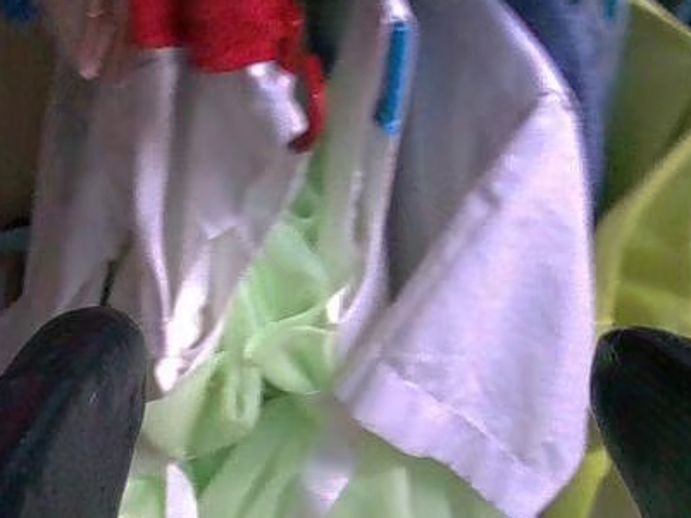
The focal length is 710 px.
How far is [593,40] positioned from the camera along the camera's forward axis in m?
0.329

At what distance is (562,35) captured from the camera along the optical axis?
304 mm

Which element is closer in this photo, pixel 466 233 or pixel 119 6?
pixel 119 6

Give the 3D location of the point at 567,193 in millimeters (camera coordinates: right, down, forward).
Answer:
(90, -26, 291)

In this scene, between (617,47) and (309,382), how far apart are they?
208 mm

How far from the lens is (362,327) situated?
1.036 feet

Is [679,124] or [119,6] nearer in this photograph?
[119,6]

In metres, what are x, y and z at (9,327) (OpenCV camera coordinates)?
(-0.281, 0.058, 0.572)

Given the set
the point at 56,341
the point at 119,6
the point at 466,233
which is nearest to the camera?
the point at 56,341

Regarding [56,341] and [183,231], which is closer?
[56,341]

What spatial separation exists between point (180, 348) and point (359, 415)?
0.289 ft

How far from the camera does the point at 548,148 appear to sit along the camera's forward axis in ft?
0.922

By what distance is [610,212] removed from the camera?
1.047ft

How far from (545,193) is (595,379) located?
0.630 feet

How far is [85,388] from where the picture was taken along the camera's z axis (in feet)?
0.245

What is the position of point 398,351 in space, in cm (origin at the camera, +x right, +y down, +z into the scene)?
(2.2, 4.0, 29.5)

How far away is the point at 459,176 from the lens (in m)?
0.303

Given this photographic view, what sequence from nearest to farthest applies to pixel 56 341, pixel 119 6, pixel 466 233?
pixel 56 341 < pixel 119 6 < pixel 466 233

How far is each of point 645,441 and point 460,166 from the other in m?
0.223

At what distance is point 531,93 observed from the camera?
283 mm

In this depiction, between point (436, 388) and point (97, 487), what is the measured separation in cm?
23.2

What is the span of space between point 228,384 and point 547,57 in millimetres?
199

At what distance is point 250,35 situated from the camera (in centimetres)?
21.3
